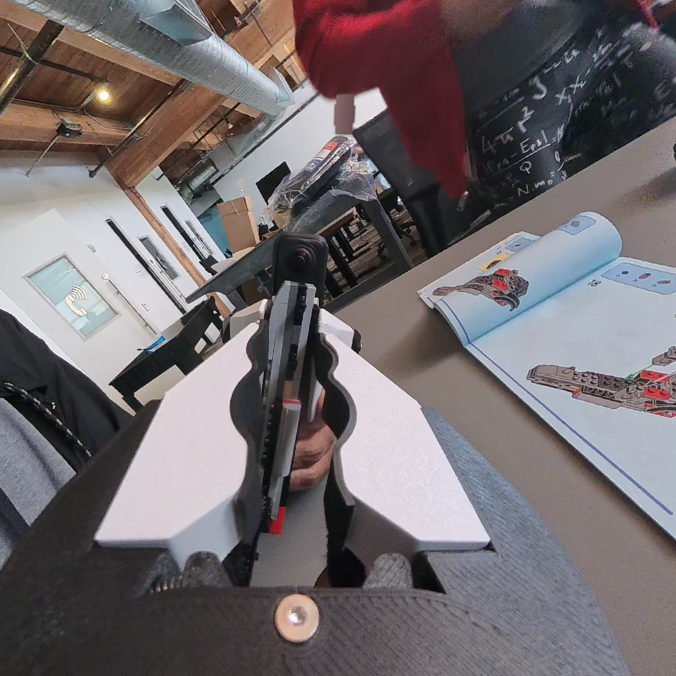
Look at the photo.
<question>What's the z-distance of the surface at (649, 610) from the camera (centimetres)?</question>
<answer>13.0 centimetres</answer>
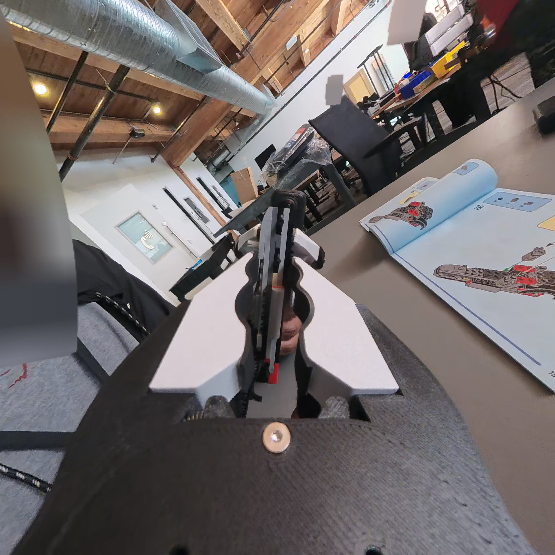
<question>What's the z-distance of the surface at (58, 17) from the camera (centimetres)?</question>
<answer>140.9 centimetres</answer>
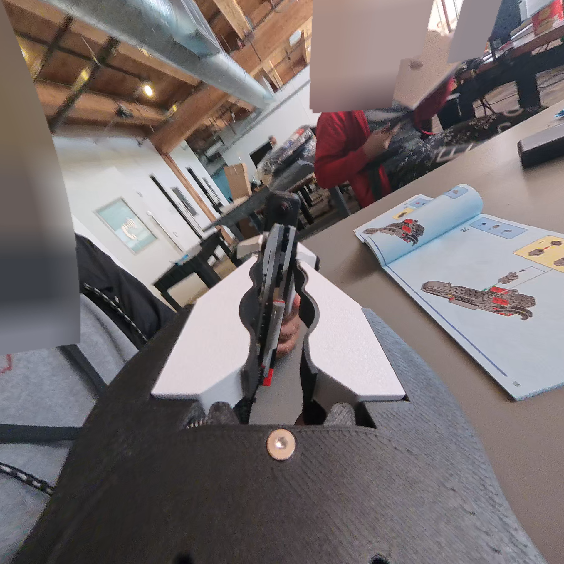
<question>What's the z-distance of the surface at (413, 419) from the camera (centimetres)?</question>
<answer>6.0 centimetres</answer>
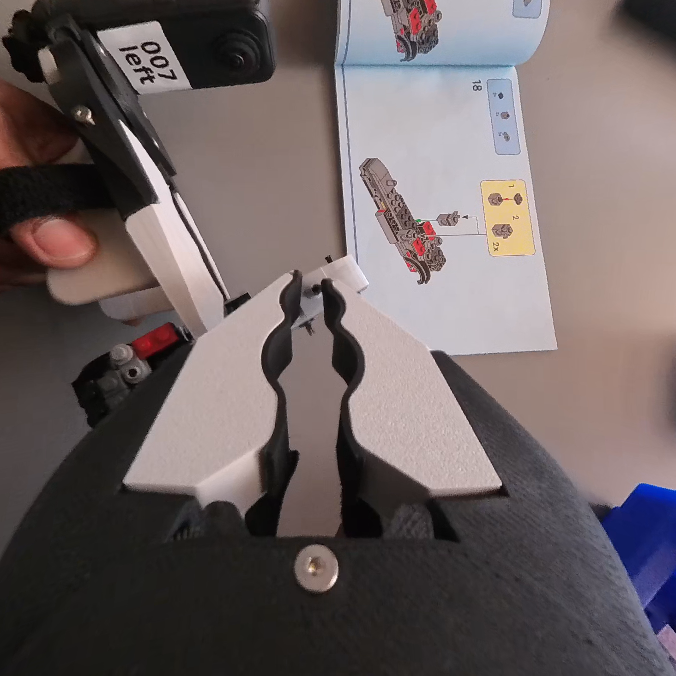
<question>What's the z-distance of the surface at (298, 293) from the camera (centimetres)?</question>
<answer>12.9 centimetres</answer>
